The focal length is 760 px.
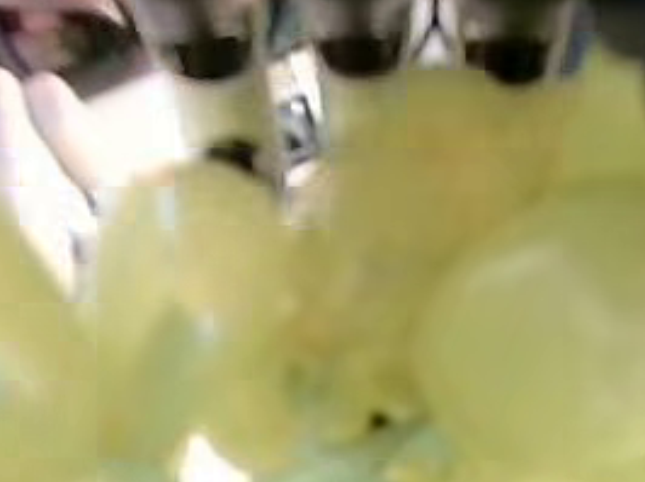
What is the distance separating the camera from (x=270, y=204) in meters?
0.095

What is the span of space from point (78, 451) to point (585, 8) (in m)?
0.059

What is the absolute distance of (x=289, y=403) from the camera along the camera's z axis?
0.263ft

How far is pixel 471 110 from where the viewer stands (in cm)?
8.7

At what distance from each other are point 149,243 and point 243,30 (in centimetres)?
3.0

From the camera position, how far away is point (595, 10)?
65 mm

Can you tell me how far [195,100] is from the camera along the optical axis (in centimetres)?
10.7

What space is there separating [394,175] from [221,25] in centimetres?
2.7

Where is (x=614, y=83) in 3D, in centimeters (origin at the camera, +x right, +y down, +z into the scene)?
(2.9, -1.5, 7.6)

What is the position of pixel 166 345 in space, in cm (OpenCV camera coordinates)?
(-1.5, 1.0, 7.6)

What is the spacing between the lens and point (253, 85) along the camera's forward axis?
109 mm

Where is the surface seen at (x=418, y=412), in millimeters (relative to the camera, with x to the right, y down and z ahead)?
(10, 18, 76)

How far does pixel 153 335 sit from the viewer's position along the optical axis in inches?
3.00

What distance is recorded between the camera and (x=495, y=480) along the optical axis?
0.072m

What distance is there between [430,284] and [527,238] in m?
0.014

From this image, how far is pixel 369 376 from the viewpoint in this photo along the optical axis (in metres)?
0.079

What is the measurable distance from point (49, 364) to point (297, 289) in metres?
0.028

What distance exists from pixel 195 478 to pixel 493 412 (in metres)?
0.030
